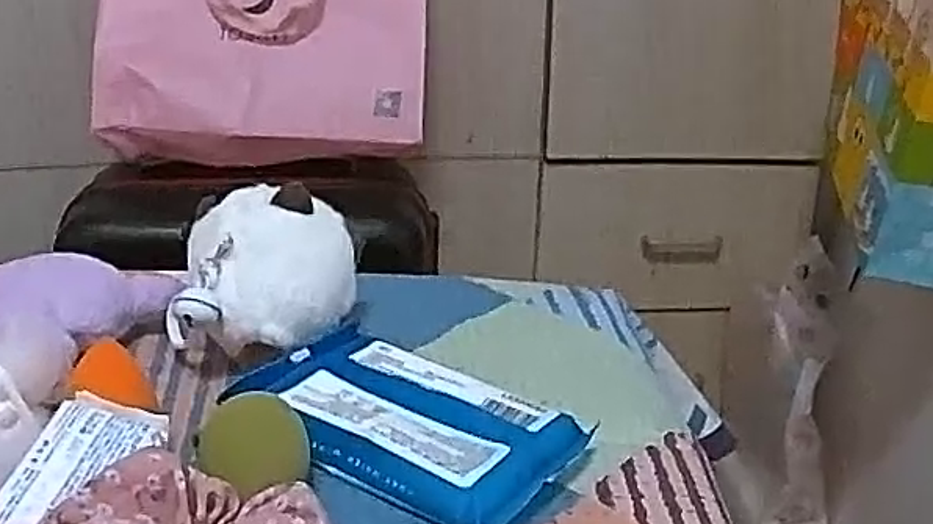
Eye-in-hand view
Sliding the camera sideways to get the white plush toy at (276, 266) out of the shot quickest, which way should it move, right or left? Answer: right
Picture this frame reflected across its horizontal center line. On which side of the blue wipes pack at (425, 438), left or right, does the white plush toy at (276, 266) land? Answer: left
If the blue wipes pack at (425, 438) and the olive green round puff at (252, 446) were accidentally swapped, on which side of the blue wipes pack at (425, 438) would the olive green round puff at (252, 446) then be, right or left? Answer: right
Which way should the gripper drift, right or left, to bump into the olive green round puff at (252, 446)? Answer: left
